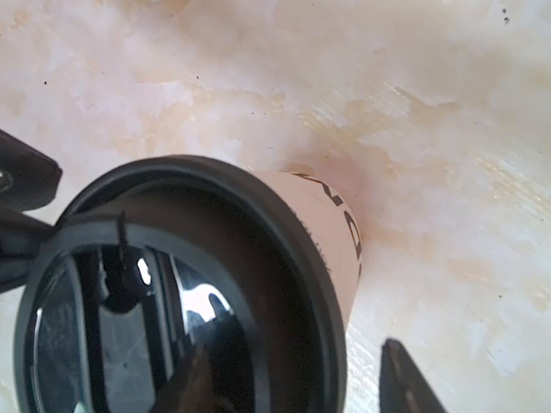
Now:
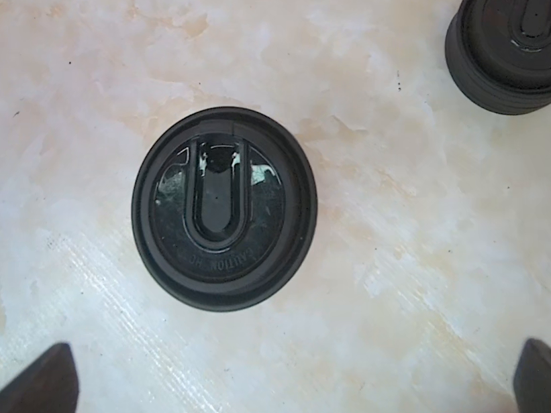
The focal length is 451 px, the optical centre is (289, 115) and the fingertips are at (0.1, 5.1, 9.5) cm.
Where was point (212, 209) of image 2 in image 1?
[122, 388]
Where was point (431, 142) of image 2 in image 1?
out of view
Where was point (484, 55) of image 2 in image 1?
out of view
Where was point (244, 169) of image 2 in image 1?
[165, 306]
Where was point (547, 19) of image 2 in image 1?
out of view
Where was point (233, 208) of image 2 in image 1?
[157, 382]
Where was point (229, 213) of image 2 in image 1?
[152, 391]
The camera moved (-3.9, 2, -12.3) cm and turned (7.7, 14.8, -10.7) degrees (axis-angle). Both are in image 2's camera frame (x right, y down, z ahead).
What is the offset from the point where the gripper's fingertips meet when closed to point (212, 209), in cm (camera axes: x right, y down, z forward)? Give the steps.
In image 1: (122, 388)
Lens distortion: small
Without the rotation = (122, 388) rotated by (-7.7, -14.8, 10.7) degrees = (-129, 478)
Shift in x = -129 - 212 = -341 px
Pixels from centre = -129 - 289 = -418 px
Depth = (focal length * move right - pixels from centre * move ahead) / shift = (451 * (-3.9) - (-418) * (-12.3)) / (-341) = (-1758.9 - 5141.4) / (-341) = -6900.3 / (-341) = 20.2 cm
Right of the camera ~ -3.4 cm
Down from the camera ~ 3.9 cm
Offset = (right, down, depth) - fingertips = (-3.4, 3.9, 20.2) - (0.1, 5.1, 9.5) = (-3.5, -1.2, 10.7) cm
Would the fingertips close on that exact spot? no
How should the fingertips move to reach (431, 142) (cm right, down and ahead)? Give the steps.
In image 1: out of view, so can't triangulate
Estimated depth ~ 32.7 cm
Right of the camera ~ 10.3 cm
Down from the camera ~ 1.8 cm
Offset = (right, down, depth) - fingertips = (10.3, 1.8, 32.7) - (0.1, 5.1, 9.5) = (10.2, -3.3, 23.2) cm
Would the fingertips close on that exact spot? no
